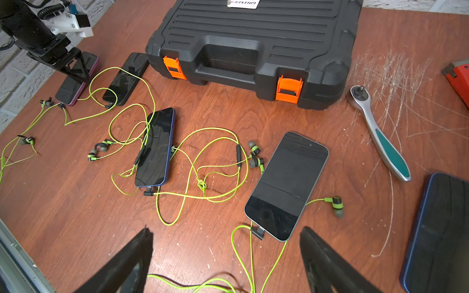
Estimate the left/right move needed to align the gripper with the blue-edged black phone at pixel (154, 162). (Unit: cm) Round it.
It's 13 cm to the left.
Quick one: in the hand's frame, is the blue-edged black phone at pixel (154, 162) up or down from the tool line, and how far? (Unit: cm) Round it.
Go 7 cm down.
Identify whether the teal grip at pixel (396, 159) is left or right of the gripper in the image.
Easy: right.
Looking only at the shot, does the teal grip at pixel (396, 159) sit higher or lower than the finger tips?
The teal grip at pixel (396, 159) is higher in the shot.
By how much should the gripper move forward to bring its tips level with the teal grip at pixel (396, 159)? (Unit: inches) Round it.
5 in forward.
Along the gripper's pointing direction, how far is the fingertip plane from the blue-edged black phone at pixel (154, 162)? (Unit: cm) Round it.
19 cm from the fingertips.
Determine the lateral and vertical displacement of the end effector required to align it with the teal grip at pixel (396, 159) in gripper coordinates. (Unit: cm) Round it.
The gripper should go 23 cm to the right and 3 cm down.
